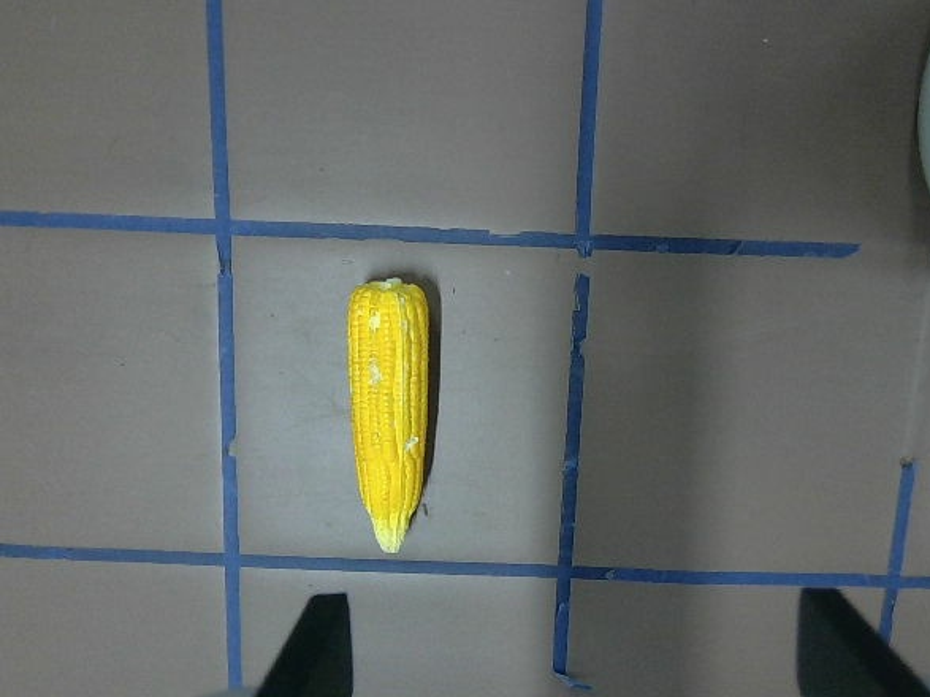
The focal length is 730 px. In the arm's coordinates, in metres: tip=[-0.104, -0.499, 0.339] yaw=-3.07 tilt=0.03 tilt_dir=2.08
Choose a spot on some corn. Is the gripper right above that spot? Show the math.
Corn: pixel (388, 317)
Spot straight below the gripper: (526, 358)
Offset right in the image ≈ -0.085 m
Offset up in the image ≈ 0.035 m
Image right, in the arm's axes = (cos(yaw), sin(yaw)) = (cos(-3.07), sin(-3.07)) = (-0.997, -0.072)
Image up, in the arm's axes = (-sin(yaw), cos(yaw)) = (0.072, -0.997)
Move = offset right × image right + offset up × image up = -0.085 × (-0.997, -0.072) + 0.035 × (0.072, -0.997) = (0.087, -0.029) m
Target = tip + move = (-0.104, -0.499) + (0.087, -0.029) = (-0.017, -0.528) m
Length of the move = √(0.087² + (-0.029)²) = 0.092 m
Lined up (within 0.02 m)? 0.092 ≥ 0.02, so no
